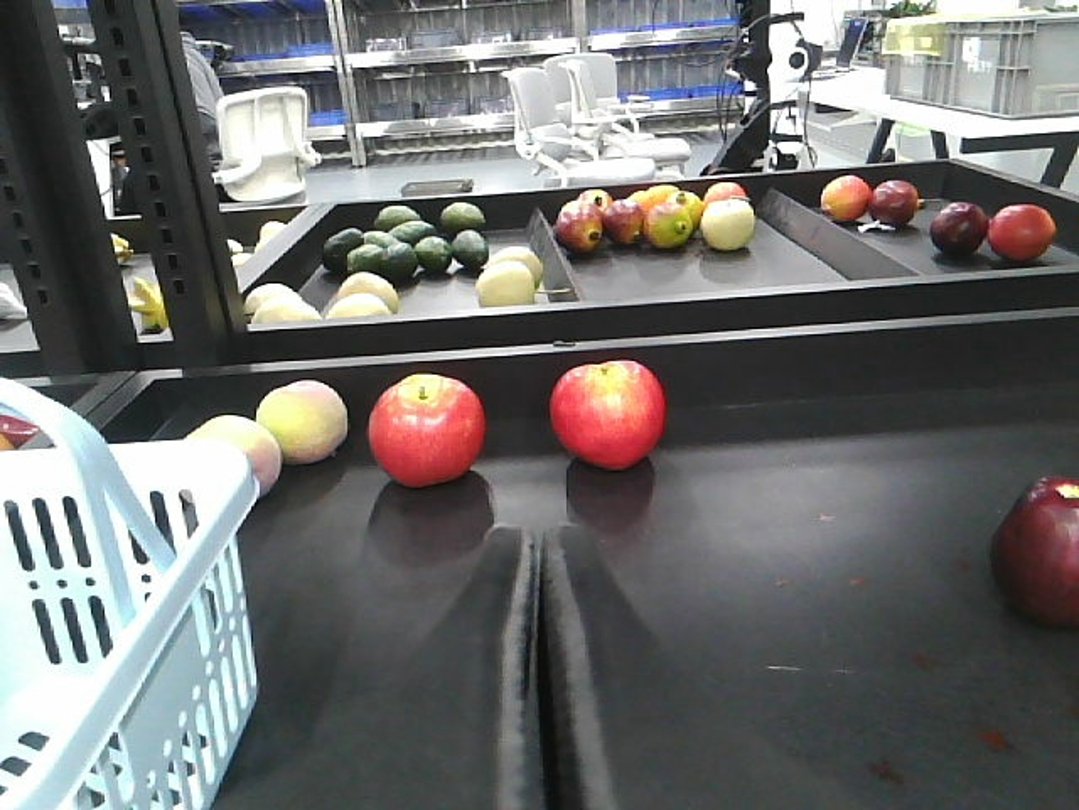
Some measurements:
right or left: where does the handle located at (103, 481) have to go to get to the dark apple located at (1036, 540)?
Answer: right
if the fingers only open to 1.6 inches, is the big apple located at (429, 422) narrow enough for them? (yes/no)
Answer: no
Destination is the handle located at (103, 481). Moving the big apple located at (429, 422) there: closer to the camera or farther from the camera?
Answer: closer
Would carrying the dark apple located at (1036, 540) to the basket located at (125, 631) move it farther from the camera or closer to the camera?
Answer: closer
